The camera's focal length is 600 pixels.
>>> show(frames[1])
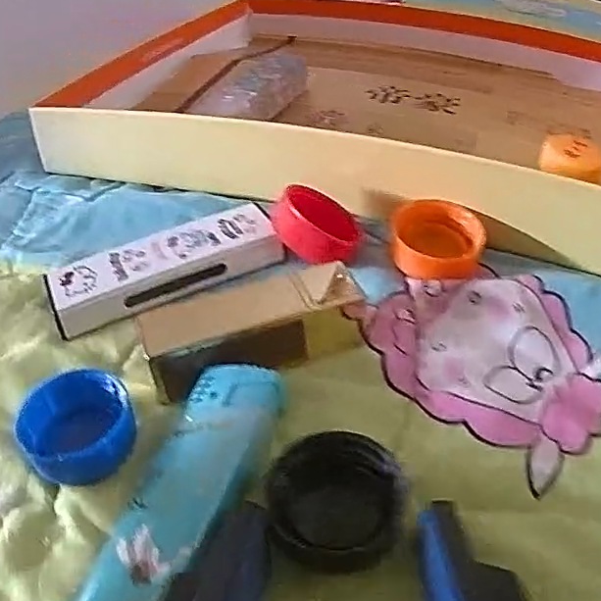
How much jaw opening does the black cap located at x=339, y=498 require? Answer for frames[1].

29 millimetres

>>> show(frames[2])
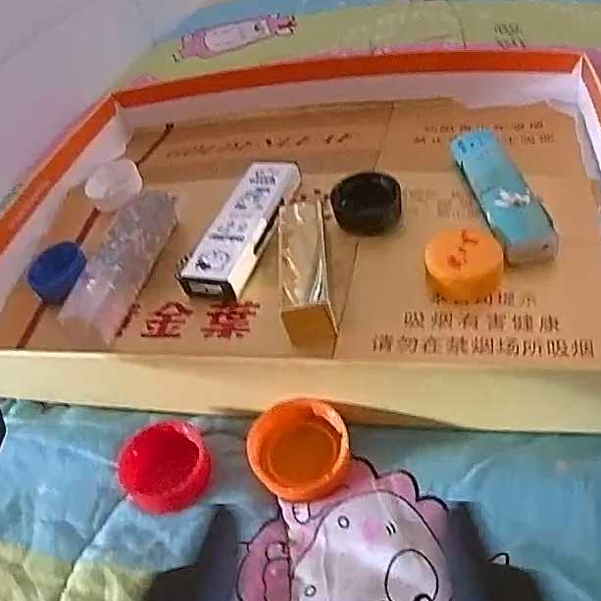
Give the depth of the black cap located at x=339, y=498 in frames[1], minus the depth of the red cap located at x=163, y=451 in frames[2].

-61 millimetres

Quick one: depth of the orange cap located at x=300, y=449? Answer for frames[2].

186 millimetres

